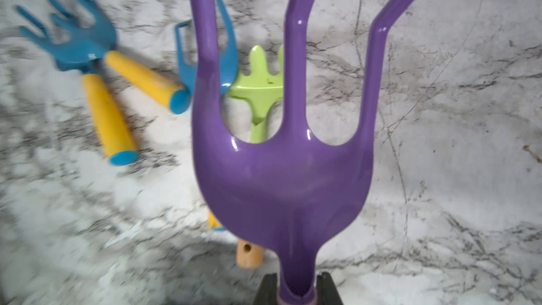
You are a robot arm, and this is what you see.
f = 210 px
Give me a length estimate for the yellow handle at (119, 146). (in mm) 105 mm
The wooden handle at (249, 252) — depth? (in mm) 181 mm
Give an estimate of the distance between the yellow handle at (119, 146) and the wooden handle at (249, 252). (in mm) 164 mm
